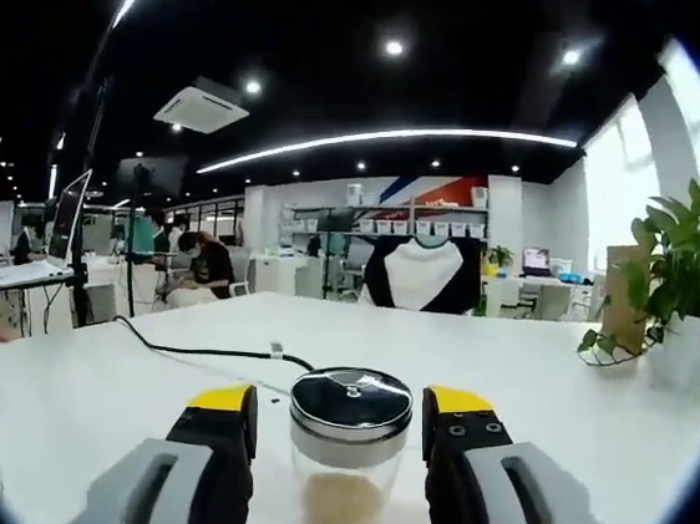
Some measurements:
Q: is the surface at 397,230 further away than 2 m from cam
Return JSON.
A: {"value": true}
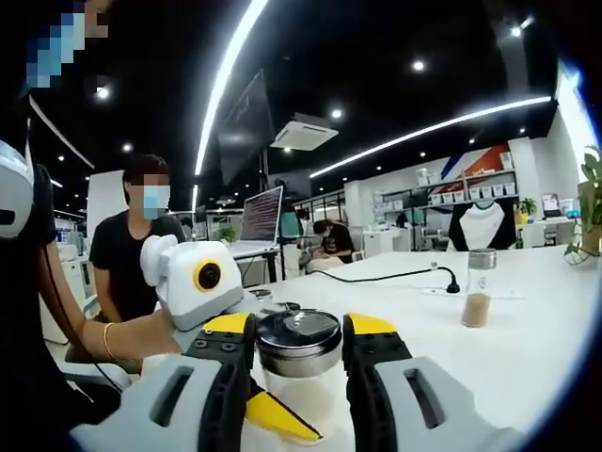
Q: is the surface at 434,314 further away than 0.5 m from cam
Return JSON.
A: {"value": false}
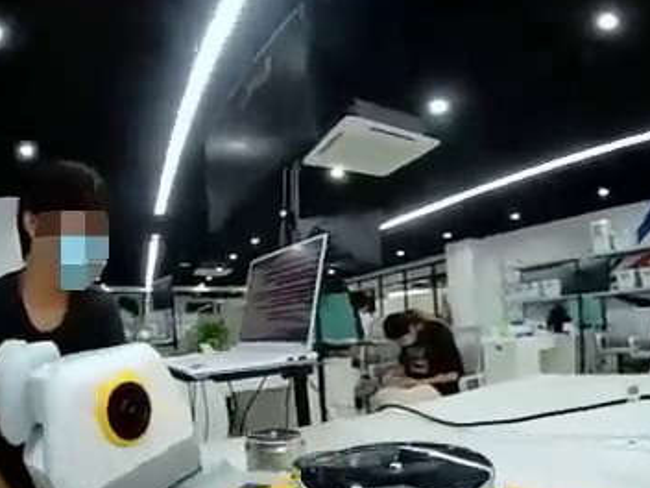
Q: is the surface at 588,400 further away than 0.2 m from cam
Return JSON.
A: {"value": true}
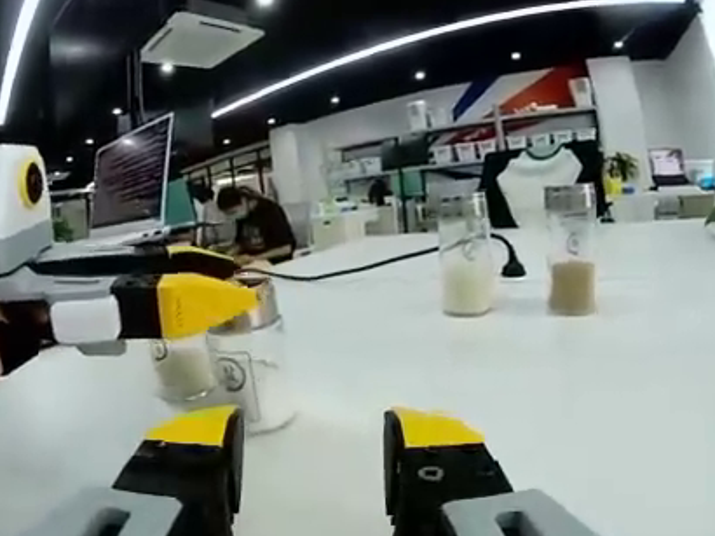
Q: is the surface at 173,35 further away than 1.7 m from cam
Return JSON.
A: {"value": true}
